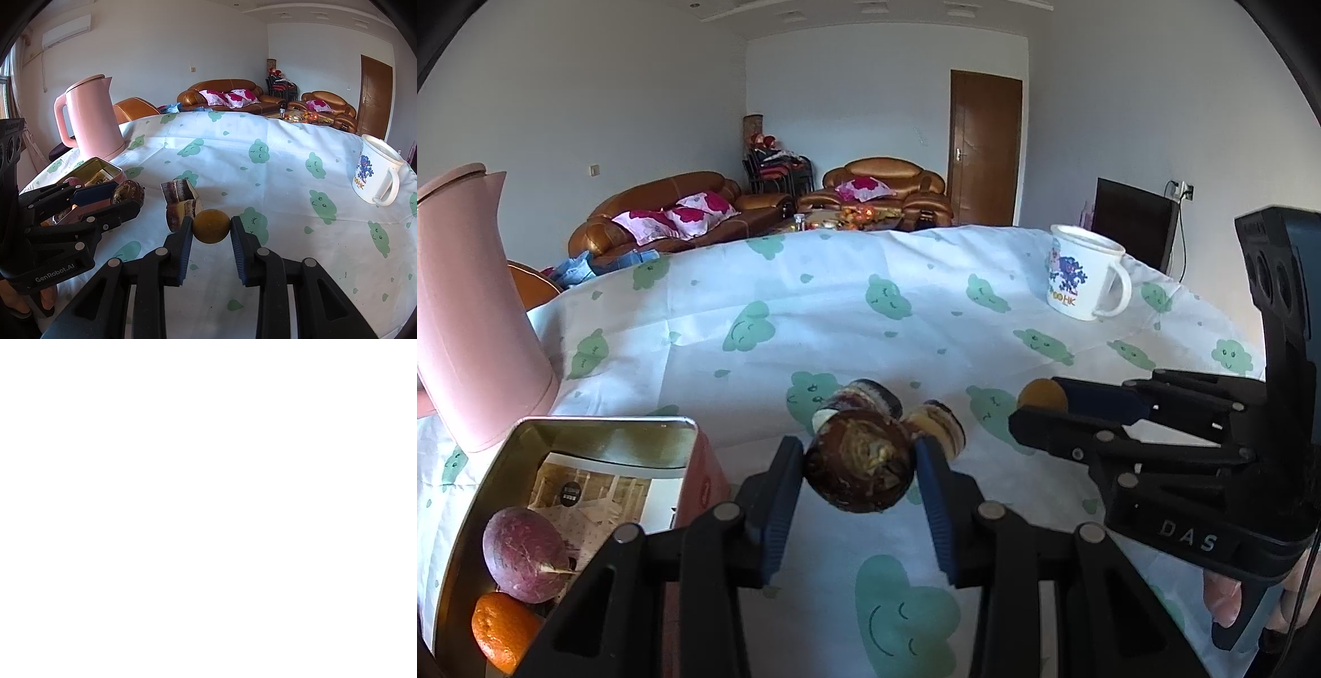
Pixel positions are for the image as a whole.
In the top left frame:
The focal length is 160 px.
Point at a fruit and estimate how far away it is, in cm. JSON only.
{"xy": [211, 226], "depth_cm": 10.7}
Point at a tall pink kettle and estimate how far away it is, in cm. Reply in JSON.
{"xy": [91, 117], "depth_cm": 28.6}
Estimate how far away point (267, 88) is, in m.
3.46
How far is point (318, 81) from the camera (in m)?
2.64
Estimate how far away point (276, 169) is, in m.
0.27
